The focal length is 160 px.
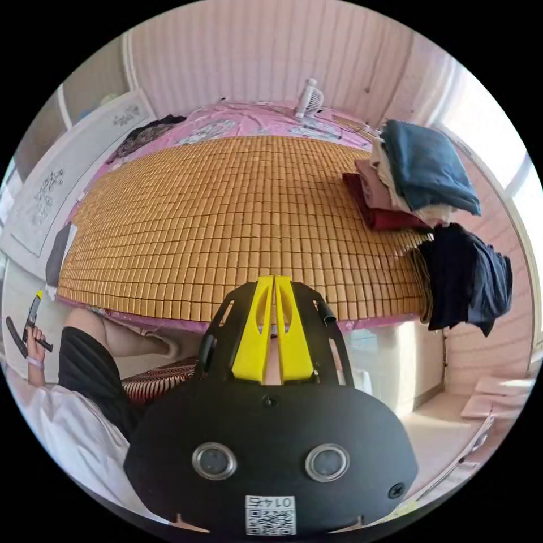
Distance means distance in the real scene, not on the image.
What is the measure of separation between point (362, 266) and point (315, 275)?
13.1cm

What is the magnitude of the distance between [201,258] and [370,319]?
0.424 meters

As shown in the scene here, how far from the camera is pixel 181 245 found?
36.8 centimetres

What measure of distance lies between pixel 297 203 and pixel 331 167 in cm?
28.2

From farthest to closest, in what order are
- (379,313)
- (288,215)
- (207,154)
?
(207,154)
(288,215)
(379,313)

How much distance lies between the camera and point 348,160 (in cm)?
54.4

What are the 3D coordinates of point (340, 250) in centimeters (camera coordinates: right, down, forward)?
(17.7, -6.4, 37.2)

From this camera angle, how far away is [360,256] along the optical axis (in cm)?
36.7

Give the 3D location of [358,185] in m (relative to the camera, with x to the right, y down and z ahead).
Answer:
(0.299, -0.303, 0.431)

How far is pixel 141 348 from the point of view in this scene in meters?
0.566

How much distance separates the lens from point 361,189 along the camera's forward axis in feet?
1.386

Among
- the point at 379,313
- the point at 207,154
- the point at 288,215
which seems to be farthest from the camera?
the point at 207,154

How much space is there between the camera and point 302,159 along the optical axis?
0.523 metres

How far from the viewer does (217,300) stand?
32.2cm

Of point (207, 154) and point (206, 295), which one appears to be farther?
point (207, 154)

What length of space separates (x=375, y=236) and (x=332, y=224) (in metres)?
0.140

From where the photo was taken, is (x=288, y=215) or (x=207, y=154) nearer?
(x=288, y=215)

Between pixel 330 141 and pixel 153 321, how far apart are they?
1059 mm

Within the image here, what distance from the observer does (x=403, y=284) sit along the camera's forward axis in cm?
33.9

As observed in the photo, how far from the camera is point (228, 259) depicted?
1.177 feet

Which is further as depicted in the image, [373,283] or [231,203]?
[231,203]

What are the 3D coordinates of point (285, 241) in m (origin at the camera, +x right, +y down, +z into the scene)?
(0.038, -0.082, 0.376)

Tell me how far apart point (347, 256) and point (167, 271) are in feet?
1.465
